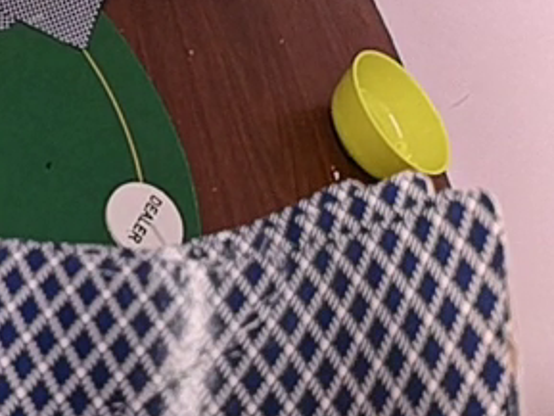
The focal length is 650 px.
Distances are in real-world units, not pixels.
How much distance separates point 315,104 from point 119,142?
0.203 meters

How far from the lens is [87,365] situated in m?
0.063

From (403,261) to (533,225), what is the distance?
1.827ft

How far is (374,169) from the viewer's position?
0.498 metres

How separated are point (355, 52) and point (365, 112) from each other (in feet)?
0.548

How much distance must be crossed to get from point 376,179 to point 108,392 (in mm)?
485

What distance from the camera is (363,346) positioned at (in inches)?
2.51

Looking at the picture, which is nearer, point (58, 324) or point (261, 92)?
point (58, 324)

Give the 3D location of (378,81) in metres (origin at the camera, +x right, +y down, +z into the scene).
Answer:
(0.087, -0.107, 0.543)

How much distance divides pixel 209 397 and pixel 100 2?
1.257 ft

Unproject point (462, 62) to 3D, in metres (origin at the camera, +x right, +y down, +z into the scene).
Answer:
(0.193, -0.150, 0.647)

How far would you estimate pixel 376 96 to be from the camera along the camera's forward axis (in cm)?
55.3

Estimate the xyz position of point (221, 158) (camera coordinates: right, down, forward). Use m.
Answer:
(-0.036, -0.032, 0.419)

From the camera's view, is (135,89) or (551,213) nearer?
(135,89)

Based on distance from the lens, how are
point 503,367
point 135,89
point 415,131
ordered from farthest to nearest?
point 415,131
point 135,89
point 503,367

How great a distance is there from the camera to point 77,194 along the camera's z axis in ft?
1.084

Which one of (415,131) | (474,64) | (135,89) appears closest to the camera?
(135,89)

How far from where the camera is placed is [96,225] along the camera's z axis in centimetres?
32.9

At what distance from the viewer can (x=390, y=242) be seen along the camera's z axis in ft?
0.220

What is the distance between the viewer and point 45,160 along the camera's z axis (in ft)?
1.072

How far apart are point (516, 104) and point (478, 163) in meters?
0.070

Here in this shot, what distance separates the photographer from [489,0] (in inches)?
24.67
